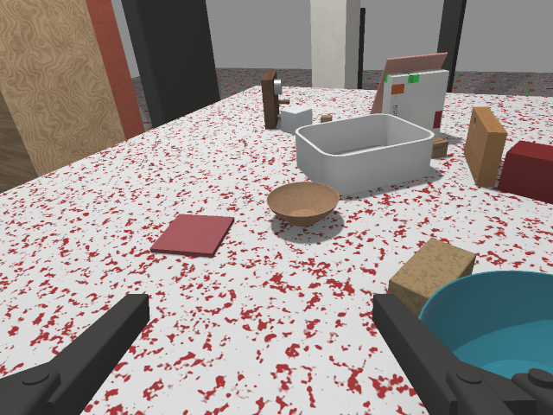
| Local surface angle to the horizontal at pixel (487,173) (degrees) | 90 degrees |
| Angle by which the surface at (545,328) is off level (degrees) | 45 degrees |
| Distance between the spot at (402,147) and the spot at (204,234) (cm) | 29.7 centimetres |
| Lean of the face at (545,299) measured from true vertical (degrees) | 21 degrees |
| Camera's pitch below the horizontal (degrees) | 30 degrees |
